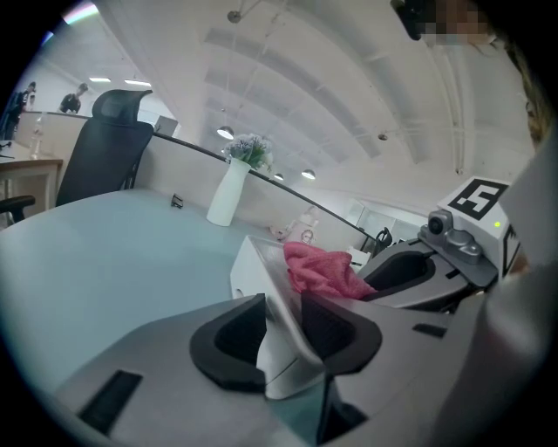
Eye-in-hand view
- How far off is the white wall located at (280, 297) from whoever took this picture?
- 4.2 inches
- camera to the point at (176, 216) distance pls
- 13.5 inches
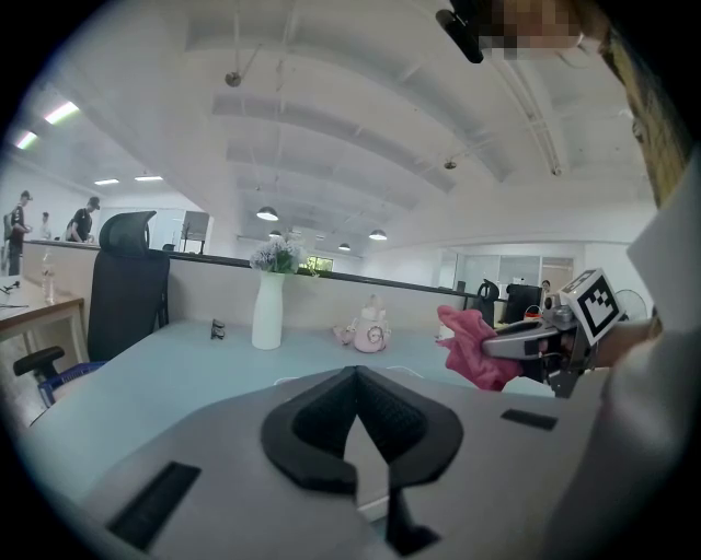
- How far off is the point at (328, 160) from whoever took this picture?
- 119.8 inches
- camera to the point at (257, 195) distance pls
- 158.3 inches
